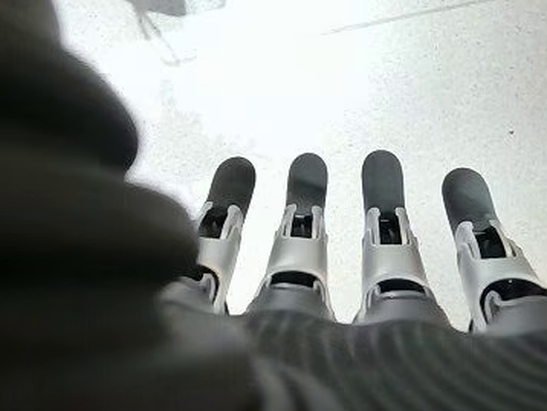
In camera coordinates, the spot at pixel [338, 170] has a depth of 602 mm.
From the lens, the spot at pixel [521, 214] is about 654 mm away.
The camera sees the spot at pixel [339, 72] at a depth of 550 mm.
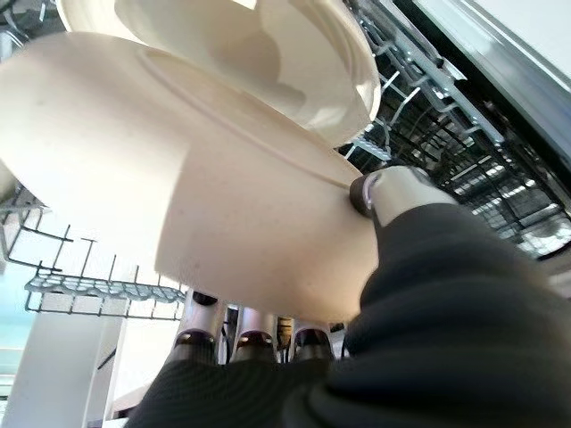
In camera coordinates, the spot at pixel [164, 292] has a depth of 431 mm.
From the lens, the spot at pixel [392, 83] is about 302 mm away.
